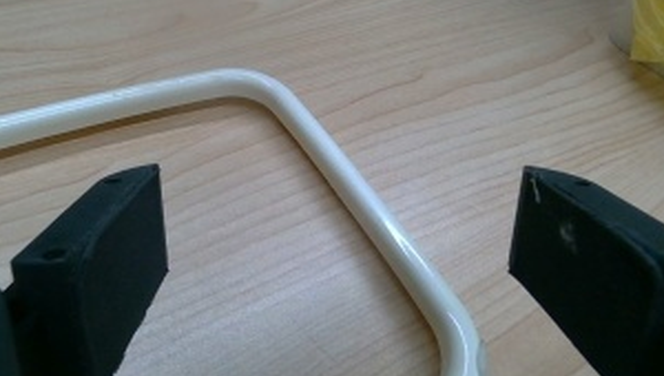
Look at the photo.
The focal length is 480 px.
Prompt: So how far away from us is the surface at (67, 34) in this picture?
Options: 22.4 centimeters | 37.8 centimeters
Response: 22.4 centimeters

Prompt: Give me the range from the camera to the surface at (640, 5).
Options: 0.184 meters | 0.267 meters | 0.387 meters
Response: 0.267 meters

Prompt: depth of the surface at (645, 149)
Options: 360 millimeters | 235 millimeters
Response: 235 millimeters

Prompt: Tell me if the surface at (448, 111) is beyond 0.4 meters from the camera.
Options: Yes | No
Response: No

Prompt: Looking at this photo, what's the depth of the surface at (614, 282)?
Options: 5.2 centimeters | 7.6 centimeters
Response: 7.6 centimeters

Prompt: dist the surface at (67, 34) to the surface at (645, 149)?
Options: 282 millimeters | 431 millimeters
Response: 282 millimeters

